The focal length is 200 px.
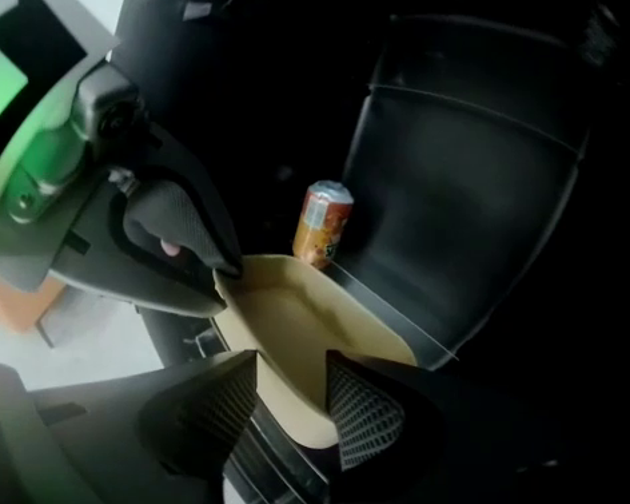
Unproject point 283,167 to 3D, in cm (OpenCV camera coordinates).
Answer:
(-4.1, -11.4, 25.7)

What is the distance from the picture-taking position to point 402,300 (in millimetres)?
299

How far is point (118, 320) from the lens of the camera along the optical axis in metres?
0.618

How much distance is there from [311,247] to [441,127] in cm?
23.6

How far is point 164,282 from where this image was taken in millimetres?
88

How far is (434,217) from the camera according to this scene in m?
0.248

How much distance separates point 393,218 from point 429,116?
14.8cm

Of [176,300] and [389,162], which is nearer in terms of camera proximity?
[176,300]

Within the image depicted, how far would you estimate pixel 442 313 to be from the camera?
25.9cm

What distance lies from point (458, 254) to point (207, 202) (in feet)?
0.929

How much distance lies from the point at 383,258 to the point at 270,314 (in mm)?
209

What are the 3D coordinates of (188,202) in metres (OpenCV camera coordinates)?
(-0.070, -0.028, 0.098)

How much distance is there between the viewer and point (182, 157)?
0.095m

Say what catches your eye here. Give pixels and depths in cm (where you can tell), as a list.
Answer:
- shallow cream container [311,322]
- orange drink can [323,225]: 26.1 cm

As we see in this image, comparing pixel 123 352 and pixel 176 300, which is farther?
pixel 123 352

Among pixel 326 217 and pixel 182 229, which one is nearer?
pixel 182 229

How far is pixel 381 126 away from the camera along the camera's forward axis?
263mm

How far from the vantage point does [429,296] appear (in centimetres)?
27.0
